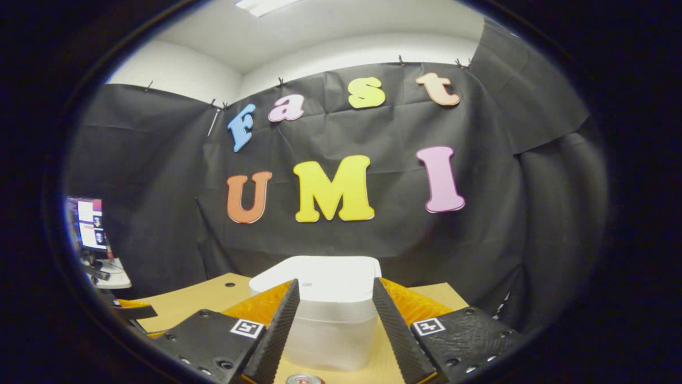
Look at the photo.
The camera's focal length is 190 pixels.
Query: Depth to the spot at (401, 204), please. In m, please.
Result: roughly 0.682 m
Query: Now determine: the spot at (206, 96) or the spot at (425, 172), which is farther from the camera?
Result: the spot at (206, 96)
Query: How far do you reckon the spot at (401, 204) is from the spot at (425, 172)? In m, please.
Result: roughly 0.174 m
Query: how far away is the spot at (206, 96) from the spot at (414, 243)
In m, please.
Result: roughly 1.838 m
